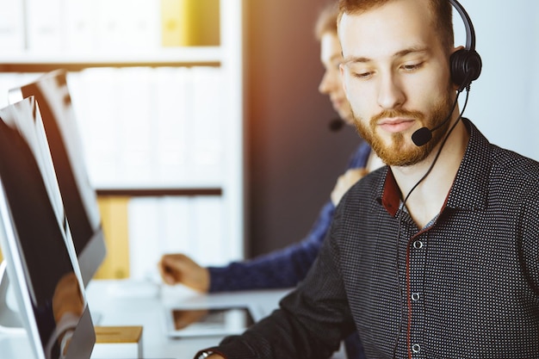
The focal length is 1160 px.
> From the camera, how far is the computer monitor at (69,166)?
8.6 feet
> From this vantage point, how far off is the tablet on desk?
9.0 feet
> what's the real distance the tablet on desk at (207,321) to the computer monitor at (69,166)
1.6 feet
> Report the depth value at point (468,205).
7.2 feet
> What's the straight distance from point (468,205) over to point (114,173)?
6.1 feet
